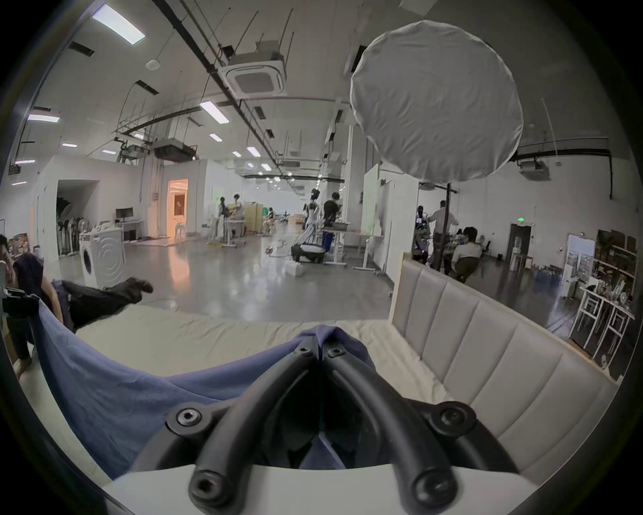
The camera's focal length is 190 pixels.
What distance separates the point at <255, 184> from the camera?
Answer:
roughly 667.5 centimetres
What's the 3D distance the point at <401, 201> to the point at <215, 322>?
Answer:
roughly 289.6 centimetres
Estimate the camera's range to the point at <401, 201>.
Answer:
roughly 275.5 centimetres
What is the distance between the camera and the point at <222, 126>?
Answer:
roughly 524.1 centimetres
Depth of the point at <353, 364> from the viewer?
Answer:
roughly 7.7 centimetres
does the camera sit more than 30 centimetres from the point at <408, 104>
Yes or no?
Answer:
yes
